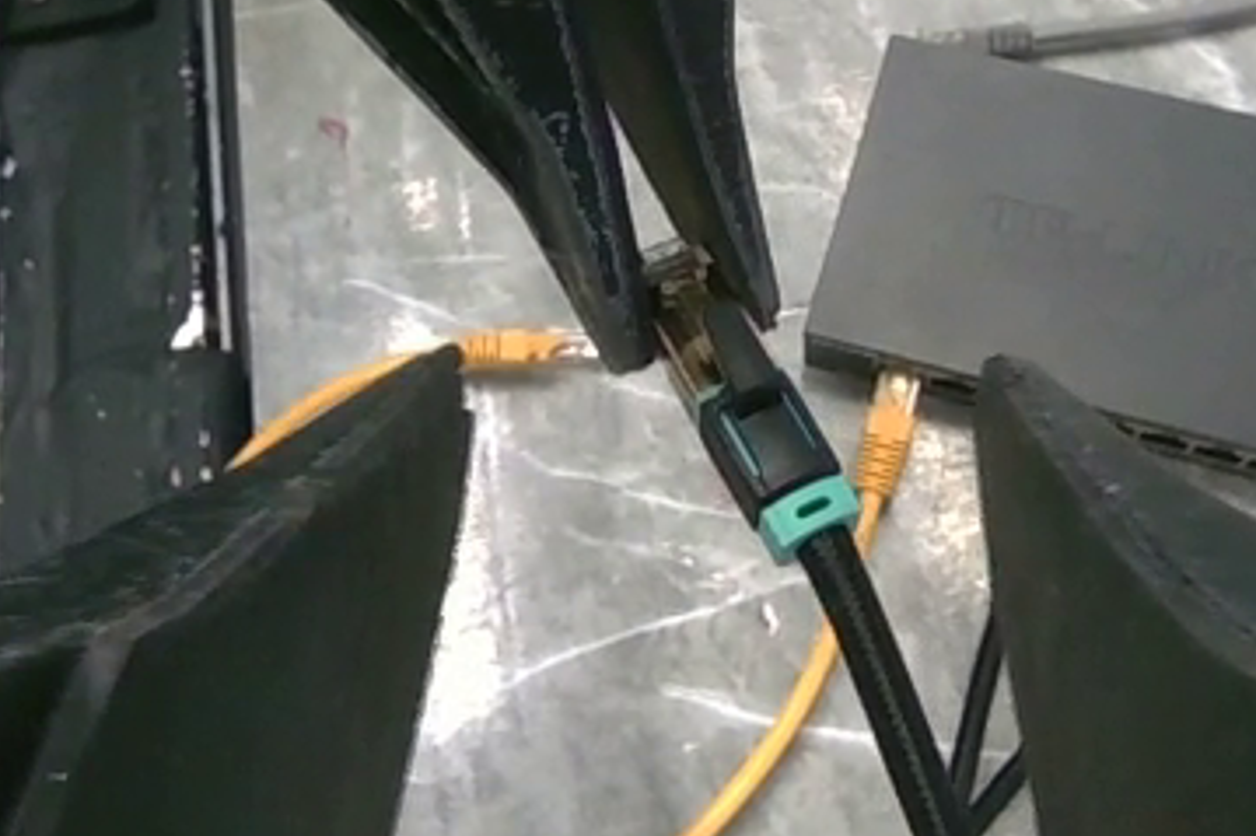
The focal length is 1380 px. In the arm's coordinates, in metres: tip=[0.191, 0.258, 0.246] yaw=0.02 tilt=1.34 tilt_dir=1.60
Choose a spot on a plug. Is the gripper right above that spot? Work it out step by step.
Plug: pixel (767, 435)
Where the gripper would land: (727, 436)
Gap right in the picture ≈ 0.005 m
Gap up in the picture ≈ 0.000 m
Picture right, in the arm's axes = (cos(yaw), sin(yaw)) = (cos(0.02), sin(0.02)) = (1.000, 0.020)
Picture up, in the arm's axes = (-sin(yaw), cos(yaw)) = (-0.020, 1.000)
Move = gap right · picture right + gap up · picture up = 0.005 · (1.000, 0.020) + 0.000 · (-0.020, 1.000) = (0.005, 0.000) m
New position = tip + move = (0.191, 0.258) + (0.005, 0.000) = (0.196, 0.258) m
Length of the move = √(0.005² + 0.000²) = 0.005 m
Lined up (within 0.02 m)? 0.005 < 0.02, so yes
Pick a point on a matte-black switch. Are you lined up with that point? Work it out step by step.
Matte-black switch: pixel (1124, 243)
Where the gripper would land: (727, 436)
Gap right in the picture ≈ 0.094 m
Gap up in the picture ≈ 0.116 m
Picture right, in the arm's axes = (cos(yaw), sin(yaw)) = (cos(0.02), sin(0.02)) = (1.000, 0.020)
Picture up, in the arm's axes = (-sin(yaw), cos(yaw)) = (-0.020, 1.000)
Move = gap right · picture right + gap up · picture up = 0.094 · (1.000, 0.020) + 0.116 · (-0.020, 1.000) = (0.092, 0.118) m
New position = tip + move = (0.191, 0.258) + (0.092, 0.118) = (0.283, 0.376) m
Length of the move = √(0.092² + 0.118²) = 0.150 m
Lined up (within 0.02 m)? 0.150 ≥ 0.02, so no
